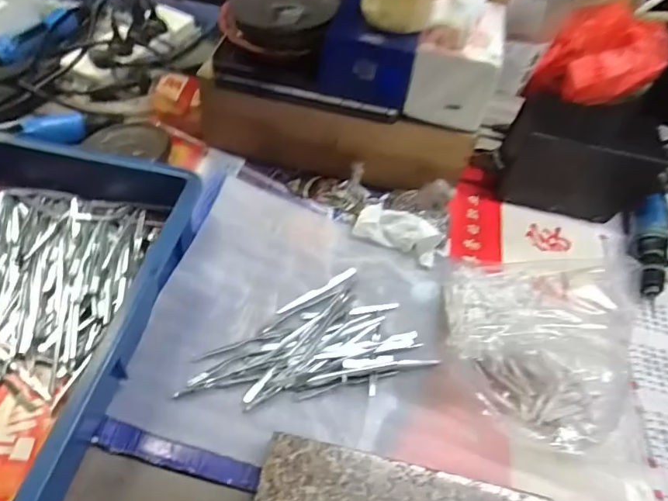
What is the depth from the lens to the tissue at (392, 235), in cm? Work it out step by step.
Edge pixels: (359, 213), (437, 248)
True span across the view ≈ 10.0 cm
Apparent span = sqrt((437 - 359)^2 + (248 - 213)^2) = 85 px
Focal length ≈ 450 px
Depth = focal length * true span / apparent span = 450 * 10.0 / 85 = 52.9 cm
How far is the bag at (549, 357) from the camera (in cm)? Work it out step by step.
Edge pixels: (558, 262), (559, 451)
True span across the view ≈ 18.3 cm
Apparent span = sqrt((559 - 558)^2 + (451 - 262)^2) = 189 px
Depth = focal length * true span / apparent span = 450 * 18.3 / 189 = 43.6 cm
